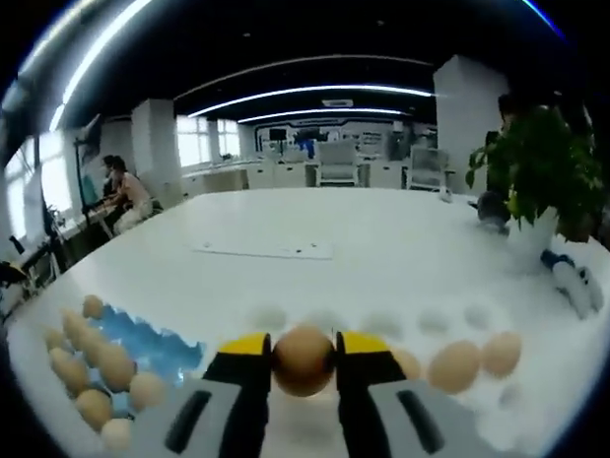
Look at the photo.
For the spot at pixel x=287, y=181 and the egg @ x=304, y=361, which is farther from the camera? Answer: spot at pixel x=287, y=181
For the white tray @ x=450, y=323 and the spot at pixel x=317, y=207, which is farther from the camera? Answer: spot at pixel x=317, y=207
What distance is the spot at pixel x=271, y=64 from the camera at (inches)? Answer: 109.4
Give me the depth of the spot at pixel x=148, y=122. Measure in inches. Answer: 107.4
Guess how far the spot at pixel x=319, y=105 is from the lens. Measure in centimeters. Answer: 520.4
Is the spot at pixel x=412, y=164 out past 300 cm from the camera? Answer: no
